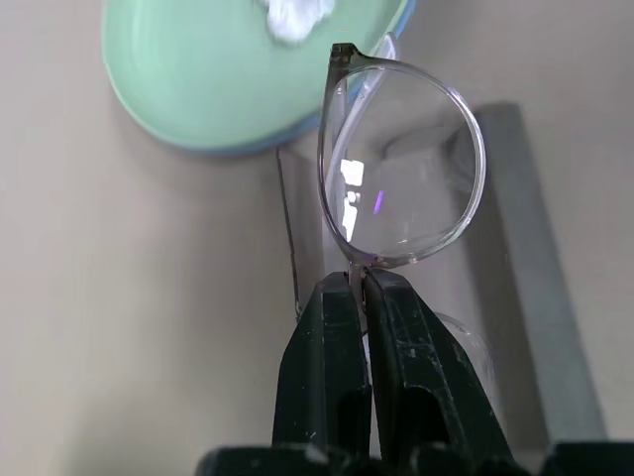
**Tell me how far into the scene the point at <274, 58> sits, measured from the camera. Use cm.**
22.5 centimetres

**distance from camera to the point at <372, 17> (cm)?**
20.3 centimetres

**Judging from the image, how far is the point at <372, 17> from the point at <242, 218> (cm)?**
13.1 centimetres

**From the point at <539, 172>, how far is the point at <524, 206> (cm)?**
2.1 centimetres

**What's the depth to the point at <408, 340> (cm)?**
6.9 centimetres

